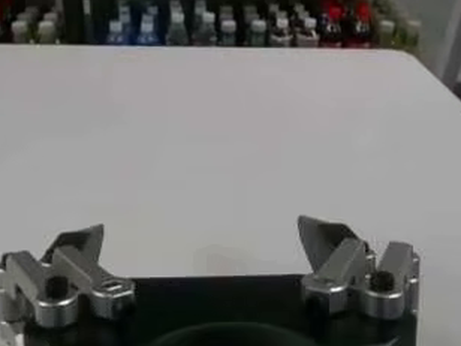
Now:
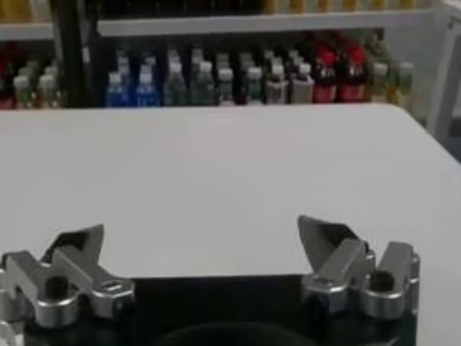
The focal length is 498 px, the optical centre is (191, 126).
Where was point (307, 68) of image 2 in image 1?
[312, 22]
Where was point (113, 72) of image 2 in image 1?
[113, 20]
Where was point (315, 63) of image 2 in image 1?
[320, 18]
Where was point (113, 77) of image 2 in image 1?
[113, 25]
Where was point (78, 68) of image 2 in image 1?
[78, 14]
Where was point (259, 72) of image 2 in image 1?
[263, 25]
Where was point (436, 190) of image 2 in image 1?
[443, 136]
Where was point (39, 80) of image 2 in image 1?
[38, 26]
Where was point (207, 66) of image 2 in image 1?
[210, 17]
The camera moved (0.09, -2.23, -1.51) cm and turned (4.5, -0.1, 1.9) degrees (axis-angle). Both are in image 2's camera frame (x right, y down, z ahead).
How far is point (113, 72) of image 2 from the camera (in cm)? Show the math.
Same point in image 1: (113, 20)
Lens distortion: small
Without the rotation = (113, 20) rotated by (-4.5, 0.1, -1.9) degrees = (112, 63)
Disparity in y = 63 - 72 = -9 px, too small to triangulate
Estimated depth: about 142.3 cm
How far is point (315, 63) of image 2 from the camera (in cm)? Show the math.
Same point in image 1: (320, 18)
Lens distortion: small
Without the rotation = (320, 18) rotated by (-4.5, 0.1, -1.9) degrees = (316, 54)
Disparity in y = 54 - 63 = -9 px, too small to triangulate
Estimated depth: about 137.7 cm
